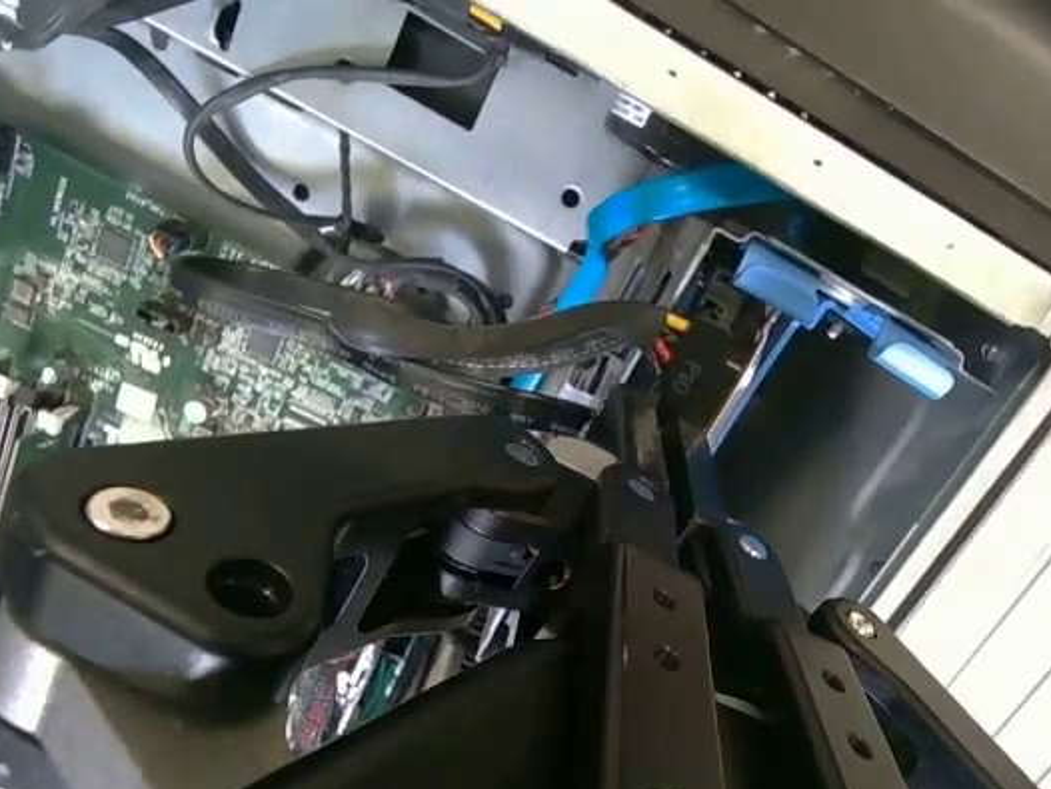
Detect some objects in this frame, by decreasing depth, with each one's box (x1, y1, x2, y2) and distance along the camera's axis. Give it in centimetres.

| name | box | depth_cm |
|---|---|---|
| black cable | [182, 58, 500, 212] | 19.6 |
| blue flat cable | [514, 164, 789, 392] | 14.6 |

